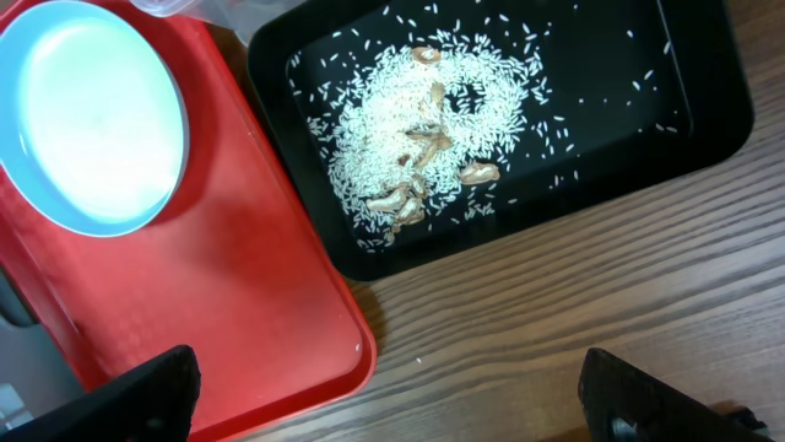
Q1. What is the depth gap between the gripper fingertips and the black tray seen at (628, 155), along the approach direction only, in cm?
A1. About 19.5 centimeters

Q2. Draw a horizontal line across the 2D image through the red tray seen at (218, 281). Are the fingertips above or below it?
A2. Below

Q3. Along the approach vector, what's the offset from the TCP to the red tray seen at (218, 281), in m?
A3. About 0.223 meters

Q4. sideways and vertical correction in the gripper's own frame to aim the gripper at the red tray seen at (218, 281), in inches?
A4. Left: 6.0 inches, down: 4.9 inches

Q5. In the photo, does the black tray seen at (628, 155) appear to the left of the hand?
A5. No

